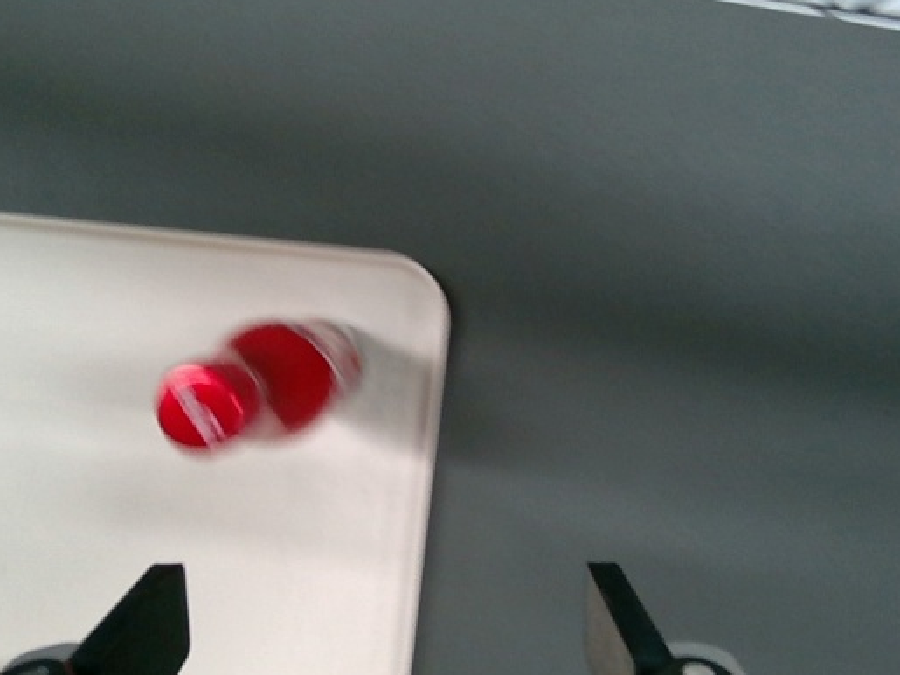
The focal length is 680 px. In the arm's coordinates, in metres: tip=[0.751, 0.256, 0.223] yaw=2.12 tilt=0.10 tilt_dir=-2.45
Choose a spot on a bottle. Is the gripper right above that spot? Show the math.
Bottle: pixel (278, 375)
Spot straight below the gripper: (411, 429)
Offset right in the picture ≈ -0.044 m
Offset up in the picture ≈ 0.041 m
Picture right, in the arm's axes = (cos(yaw), sin(yaw)) = (cos(2.12), sin(2.12)) = (-0.522, 0.853)
Picture up, in the arm's axes = (-sin(yaw), cos(yaw)) = (-0.853, -0.522)
Move = offset right * picture right + offset up * picture up = -0.044 * (-0.522, 0.853) + 0.041 * (-0.853, -0.522) = (-0.012, -0.059) m
Target = tip + move = (0.751, 0.256) + (-0.012, -0.059) = (0.739, 0.197) m
Length of the move = sqrt((-0.012)^2 + (-0.059)^2) = 0.060 m
Lined up (within 0.02 m)? 0.060 >= 0.02, so no
